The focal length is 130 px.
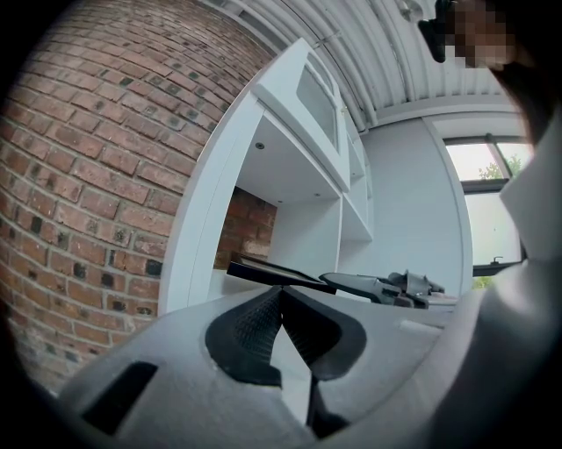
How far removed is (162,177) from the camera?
271mm

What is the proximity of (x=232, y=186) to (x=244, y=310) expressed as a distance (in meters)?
0.097

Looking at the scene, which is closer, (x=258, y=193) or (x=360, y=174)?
(x=258, y=193)

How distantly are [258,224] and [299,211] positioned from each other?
0.188 metres

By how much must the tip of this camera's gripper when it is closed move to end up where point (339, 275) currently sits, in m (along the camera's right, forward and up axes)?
(0.070, 0.055, -0.019)

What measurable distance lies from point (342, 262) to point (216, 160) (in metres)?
1.014

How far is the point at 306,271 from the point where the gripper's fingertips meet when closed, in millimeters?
226

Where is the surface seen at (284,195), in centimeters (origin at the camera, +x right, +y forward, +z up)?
(0.6, 36.1, 7.7)

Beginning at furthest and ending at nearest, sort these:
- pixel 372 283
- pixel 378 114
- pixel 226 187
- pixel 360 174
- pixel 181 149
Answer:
pixel 378 114, pixel 360 174, pixel 181 149, pixel 372 283, pixel 226 187

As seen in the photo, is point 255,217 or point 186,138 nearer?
point 186,138

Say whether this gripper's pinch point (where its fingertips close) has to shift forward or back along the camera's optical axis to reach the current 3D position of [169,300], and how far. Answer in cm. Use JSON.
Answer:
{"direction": "back", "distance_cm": 4.1}

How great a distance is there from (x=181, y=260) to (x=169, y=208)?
0.312 meters

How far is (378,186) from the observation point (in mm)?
1032

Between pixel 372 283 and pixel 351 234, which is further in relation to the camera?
pixel 351 234

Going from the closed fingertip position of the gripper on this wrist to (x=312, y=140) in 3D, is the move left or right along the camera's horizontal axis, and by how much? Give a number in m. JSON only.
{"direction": "right", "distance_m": 0.041}

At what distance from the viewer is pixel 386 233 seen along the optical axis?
0.803m

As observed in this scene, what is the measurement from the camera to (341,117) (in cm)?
35.2

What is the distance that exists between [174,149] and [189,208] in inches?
14.50

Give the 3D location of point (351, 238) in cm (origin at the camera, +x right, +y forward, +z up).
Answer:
(48.8, 85.9, -11.3)

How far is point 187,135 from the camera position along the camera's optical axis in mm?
308

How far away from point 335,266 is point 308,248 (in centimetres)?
8.3

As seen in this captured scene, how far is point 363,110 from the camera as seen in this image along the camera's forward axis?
112.0cm

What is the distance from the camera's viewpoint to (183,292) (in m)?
0.078

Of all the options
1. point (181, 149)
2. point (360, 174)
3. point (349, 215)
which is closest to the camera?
point (181, 149)

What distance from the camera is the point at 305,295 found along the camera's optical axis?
3.45 inches

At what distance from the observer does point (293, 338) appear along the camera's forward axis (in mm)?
84

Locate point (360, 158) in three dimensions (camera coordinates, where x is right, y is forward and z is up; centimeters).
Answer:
(49.4, 71.4, 40.8)
